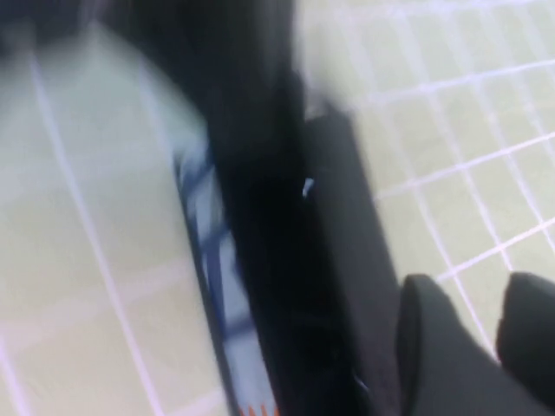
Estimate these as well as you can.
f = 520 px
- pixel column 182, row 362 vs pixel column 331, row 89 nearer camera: pixel column 182, row 362
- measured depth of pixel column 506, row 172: 29.9 centimetres
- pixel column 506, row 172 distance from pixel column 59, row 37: 25.5 centimetres
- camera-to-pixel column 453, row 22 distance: 32.6 centimetres
